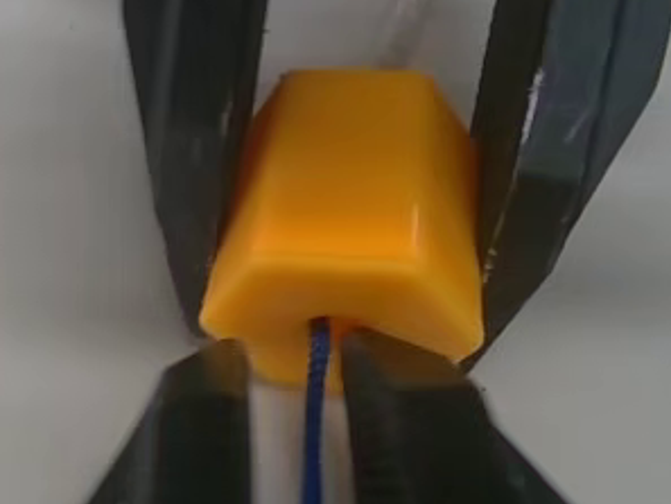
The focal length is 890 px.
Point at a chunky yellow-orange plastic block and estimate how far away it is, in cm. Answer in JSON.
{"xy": [355, 213], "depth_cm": 9.4}
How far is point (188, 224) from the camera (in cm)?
10.4
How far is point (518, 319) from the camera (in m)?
0.117
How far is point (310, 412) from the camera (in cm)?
10.3
